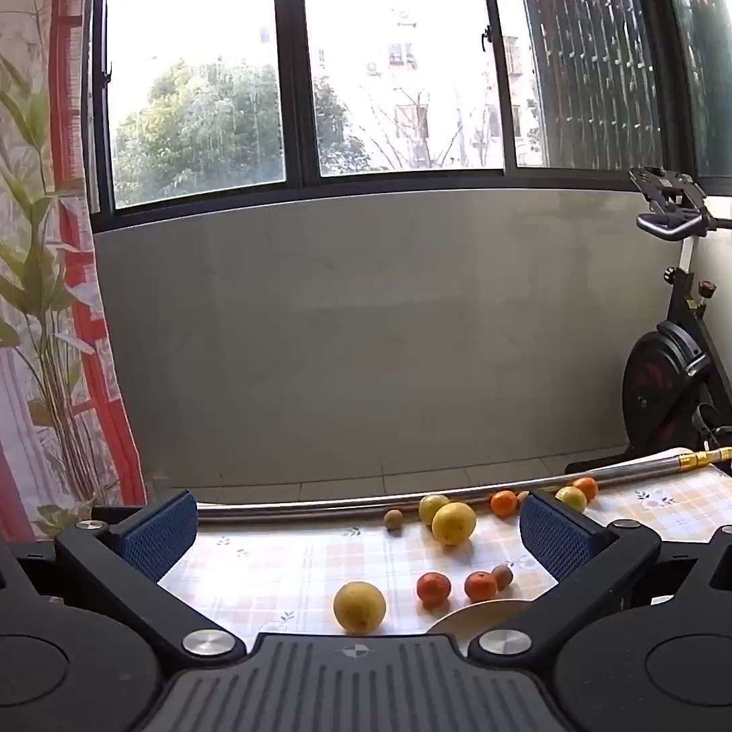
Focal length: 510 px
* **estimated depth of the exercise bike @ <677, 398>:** 1.256 m
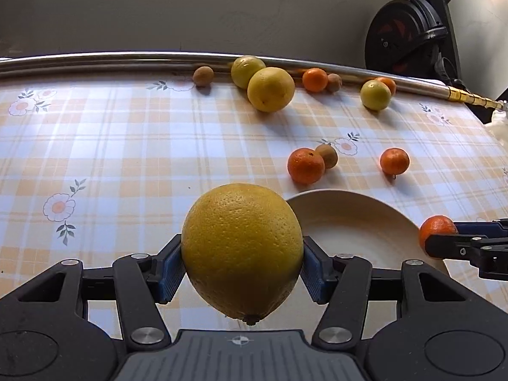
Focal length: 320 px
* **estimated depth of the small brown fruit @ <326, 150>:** 0.332 m
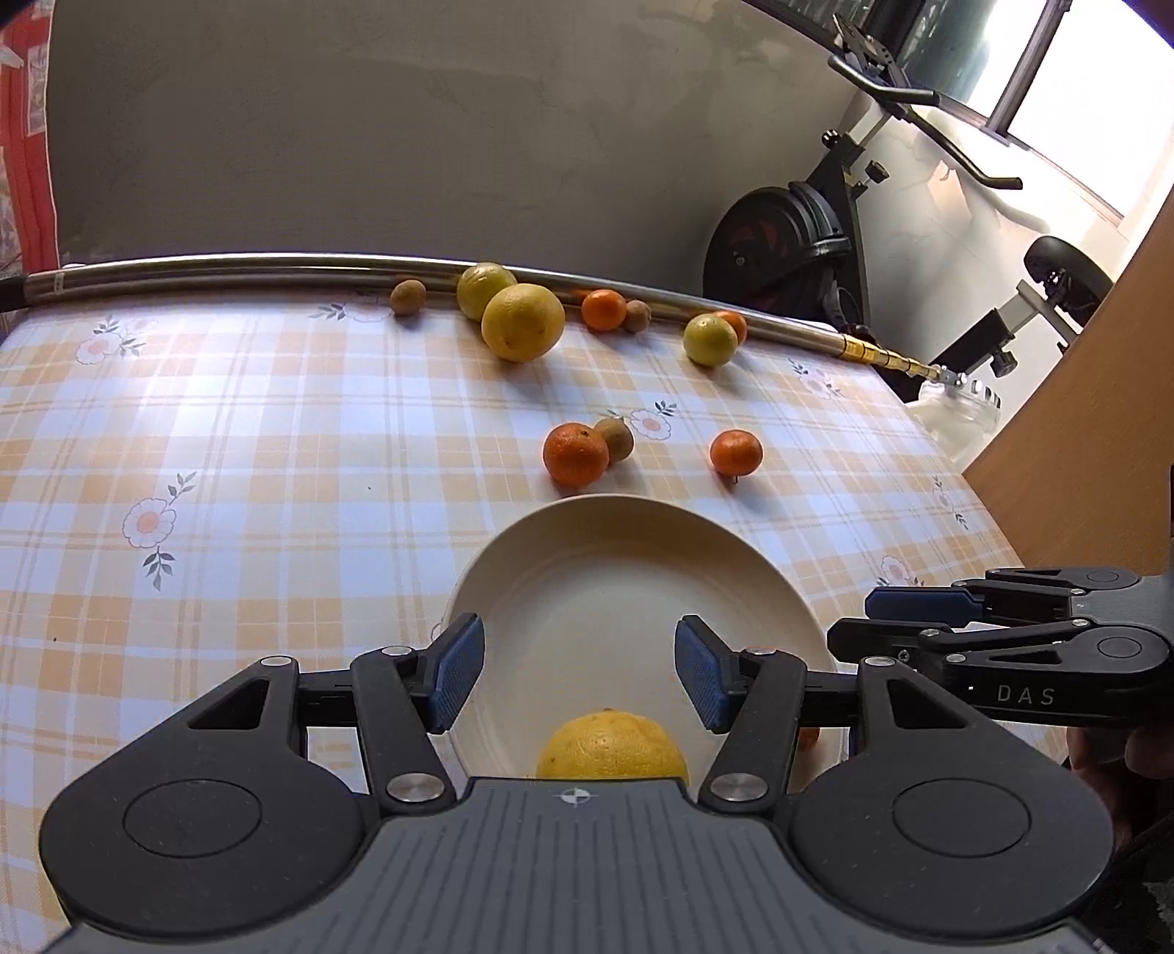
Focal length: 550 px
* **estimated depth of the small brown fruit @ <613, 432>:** 0.332 m
